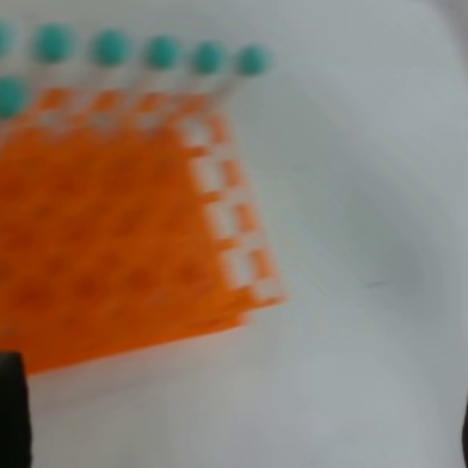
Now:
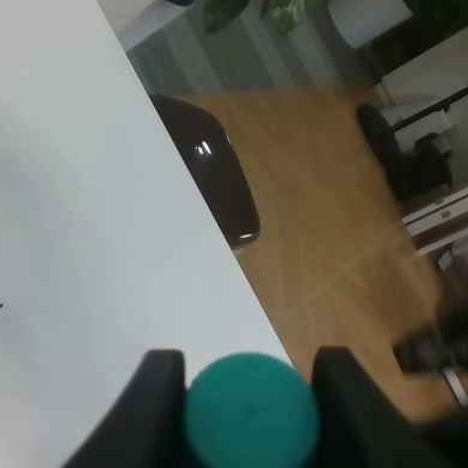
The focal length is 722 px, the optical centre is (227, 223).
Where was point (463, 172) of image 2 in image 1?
out of view
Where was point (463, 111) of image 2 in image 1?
out of view
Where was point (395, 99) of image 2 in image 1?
out of view
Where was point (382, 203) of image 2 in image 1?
out of view
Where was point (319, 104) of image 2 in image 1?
out of view
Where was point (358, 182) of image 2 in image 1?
out of view
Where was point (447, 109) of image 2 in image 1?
out of view
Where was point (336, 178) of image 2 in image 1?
out of view
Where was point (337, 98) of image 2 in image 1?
out of view
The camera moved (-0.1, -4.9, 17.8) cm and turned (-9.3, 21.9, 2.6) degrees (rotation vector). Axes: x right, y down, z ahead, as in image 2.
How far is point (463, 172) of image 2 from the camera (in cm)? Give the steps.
Match in image 1: out of view, so can't triangulate
Depth by eye ≈ 390.9 cm
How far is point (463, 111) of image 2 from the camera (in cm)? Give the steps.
Match in image 1: out of view, so can't triangulate
Depth by eye ≈ 390.7 cm
